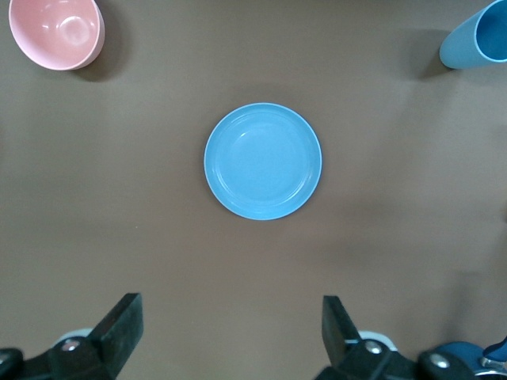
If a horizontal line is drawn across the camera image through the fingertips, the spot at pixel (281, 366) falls below it.
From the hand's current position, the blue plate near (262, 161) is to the right.
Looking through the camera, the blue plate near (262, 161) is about 0.535 m away.
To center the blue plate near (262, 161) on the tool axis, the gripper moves 0.027 m to the right and 0.069 m up.
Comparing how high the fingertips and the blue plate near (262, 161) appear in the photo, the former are lower.
